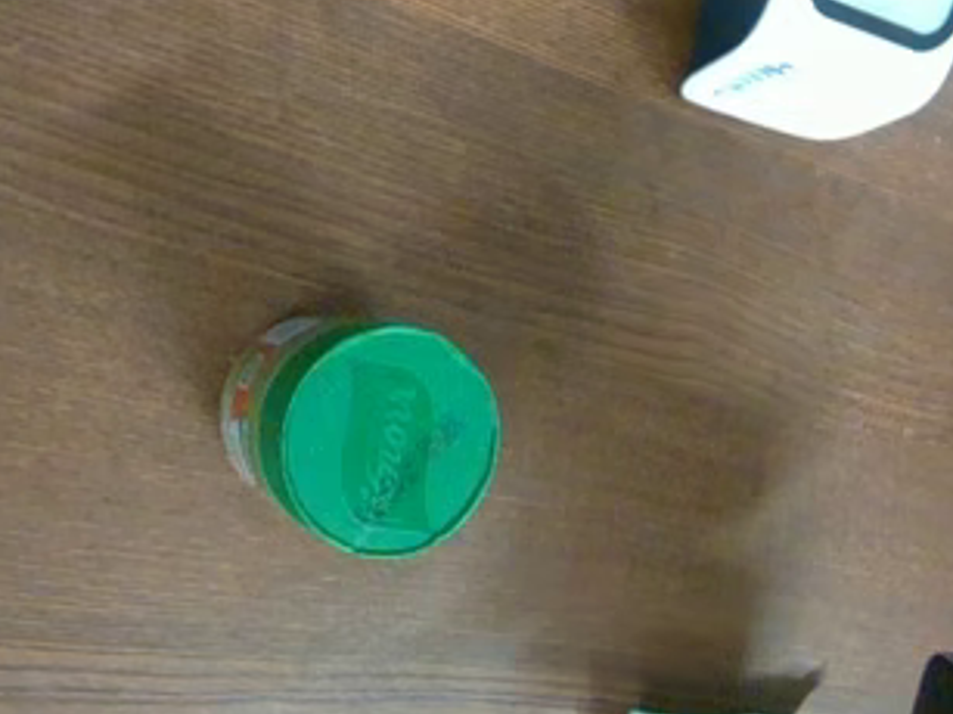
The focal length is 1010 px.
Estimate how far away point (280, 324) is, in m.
0.346
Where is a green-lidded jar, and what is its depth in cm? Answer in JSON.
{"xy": [358, 395], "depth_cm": 27.6}
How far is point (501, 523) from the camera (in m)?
0.390
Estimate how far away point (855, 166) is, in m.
0.447
